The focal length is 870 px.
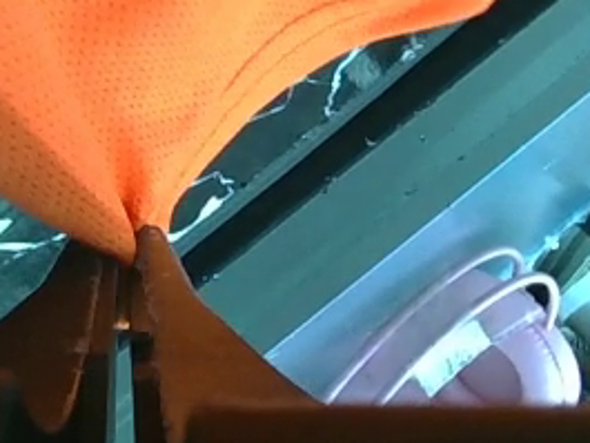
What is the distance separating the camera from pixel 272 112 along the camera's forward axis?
0.205 meters

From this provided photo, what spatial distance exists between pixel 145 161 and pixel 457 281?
1.278ft

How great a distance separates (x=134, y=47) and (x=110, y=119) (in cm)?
1.1

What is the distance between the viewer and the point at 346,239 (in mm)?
326

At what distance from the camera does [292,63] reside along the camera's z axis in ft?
0.512

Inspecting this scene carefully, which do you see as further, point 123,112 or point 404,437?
point 123,112

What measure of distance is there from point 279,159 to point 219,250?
42 millimetres

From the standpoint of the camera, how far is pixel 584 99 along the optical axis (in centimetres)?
39.9

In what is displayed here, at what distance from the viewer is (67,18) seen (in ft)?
0.359

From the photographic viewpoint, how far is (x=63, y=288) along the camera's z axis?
10.6 centimetres

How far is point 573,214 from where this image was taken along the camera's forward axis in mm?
709

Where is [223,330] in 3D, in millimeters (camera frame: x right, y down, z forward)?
(-8, 12, 96)

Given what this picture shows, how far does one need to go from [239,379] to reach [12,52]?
0.153ft

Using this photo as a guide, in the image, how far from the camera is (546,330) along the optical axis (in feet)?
1.930

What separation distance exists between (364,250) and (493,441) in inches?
12.52

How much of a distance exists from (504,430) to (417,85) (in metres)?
0.238

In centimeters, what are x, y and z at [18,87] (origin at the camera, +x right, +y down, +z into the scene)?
(-3.3, -1.6, 10.1)

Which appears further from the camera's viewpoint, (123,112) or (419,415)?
(123,112)

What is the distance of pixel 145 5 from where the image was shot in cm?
11.7

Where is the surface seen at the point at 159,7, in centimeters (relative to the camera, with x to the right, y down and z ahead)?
(-1.9, -3.0, 11.9)
